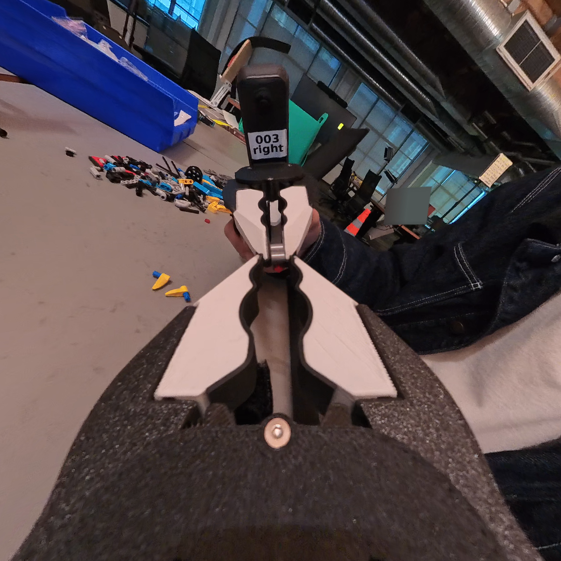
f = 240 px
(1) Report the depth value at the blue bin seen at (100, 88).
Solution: 396 mm
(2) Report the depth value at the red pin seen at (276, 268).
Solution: 153 mm
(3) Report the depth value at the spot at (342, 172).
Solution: 4498 mm
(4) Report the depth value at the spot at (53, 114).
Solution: 359 mm
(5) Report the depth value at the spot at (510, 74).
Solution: 2733 mm
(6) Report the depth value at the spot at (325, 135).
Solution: 4984 mm
